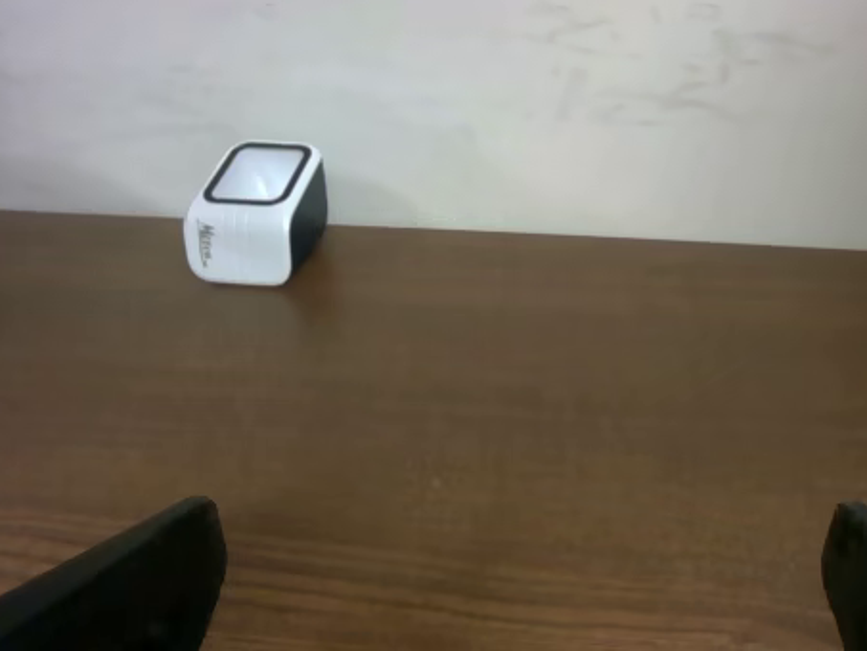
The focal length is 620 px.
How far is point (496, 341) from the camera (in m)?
0.457
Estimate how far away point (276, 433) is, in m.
0.364
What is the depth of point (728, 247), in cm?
61.4
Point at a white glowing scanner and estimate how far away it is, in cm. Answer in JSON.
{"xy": [255, 217], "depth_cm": 49.6}
